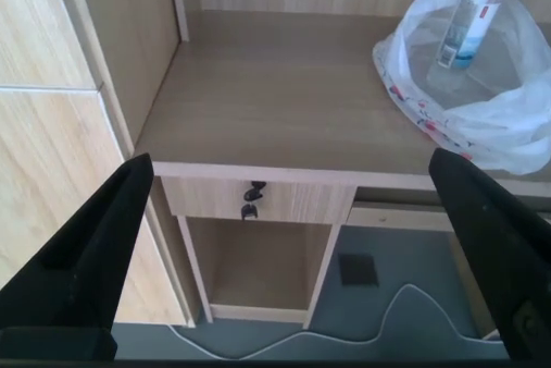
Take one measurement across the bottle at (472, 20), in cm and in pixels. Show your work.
Actual span ≈ 5.4 cm
Edge pixels: (454, 11), (487, 28)
Span in the image = √((487 − 454)² + (28 − 11)²) = 37 px
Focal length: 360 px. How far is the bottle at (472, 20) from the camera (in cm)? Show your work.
Depth = focal length × actual span / span in the image = 360 × 5.4 / 37 = 52.5 cm
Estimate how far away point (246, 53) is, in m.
0.67
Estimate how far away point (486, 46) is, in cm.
61.4
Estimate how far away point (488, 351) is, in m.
0.99
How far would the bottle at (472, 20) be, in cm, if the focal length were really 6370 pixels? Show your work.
Depth = focal length × actual span / span in the image = 6370 × 5.4 / 37 = 929.7 cm
